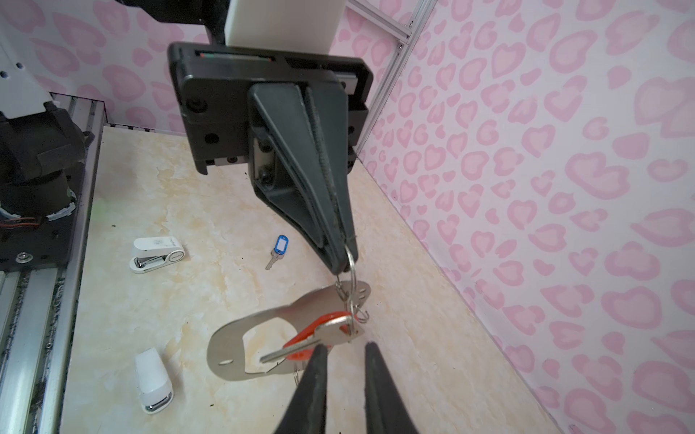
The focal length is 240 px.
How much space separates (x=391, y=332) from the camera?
471 mm

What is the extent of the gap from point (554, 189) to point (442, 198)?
25.2 cm

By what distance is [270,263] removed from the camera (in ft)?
1.50

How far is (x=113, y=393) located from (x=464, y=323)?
2.044ft

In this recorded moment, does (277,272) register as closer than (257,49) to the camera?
No

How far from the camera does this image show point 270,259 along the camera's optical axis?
46.2 cm

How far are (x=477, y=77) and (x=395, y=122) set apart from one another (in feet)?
0.88

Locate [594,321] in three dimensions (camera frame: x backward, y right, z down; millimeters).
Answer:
(-472, 484, 188)

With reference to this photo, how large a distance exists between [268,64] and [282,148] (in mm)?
42

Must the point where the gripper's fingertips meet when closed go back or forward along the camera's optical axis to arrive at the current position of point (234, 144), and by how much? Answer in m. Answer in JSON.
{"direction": "forward", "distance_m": 0.039}

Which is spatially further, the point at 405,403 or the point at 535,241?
the point at 535,241

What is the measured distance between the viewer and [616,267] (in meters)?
0.45

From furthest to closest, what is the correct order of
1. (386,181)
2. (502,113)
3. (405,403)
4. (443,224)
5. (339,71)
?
(386,181) > (443,224) > (502,113) > (405,403) > (339,71)

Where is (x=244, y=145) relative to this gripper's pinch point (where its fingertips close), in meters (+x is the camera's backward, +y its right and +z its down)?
(-0.043, -0.056, -0.089)

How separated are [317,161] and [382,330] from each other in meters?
0.43

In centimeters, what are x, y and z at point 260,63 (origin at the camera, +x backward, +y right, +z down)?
(-11.2, -3.9, -6.7)

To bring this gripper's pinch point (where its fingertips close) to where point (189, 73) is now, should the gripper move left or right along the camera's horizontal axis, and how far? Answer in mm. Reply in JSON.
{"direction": "left", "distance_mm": 60}

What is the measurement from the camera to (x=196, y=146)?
125 millimetres

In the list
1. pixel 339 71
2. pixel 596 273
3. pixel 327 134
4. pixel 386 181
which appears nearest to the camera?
pixel 327 134

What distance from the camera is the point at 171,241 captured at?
371mm

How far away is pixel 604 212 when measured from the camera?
0.46 meters

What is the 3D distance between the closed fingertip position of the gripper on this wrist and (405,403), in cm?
38.9

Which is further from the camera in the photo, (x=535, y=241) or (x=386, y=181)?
(x=386, y=181)

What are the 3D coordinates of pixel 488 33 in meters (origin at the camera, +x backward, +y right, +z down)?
(-0.610, 0.358, -0.435)

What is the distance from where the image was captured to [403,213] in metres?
0.82

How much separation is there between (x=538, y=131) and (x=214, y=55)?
65.5 centimetres

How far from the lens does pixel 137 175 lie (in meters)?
0.46
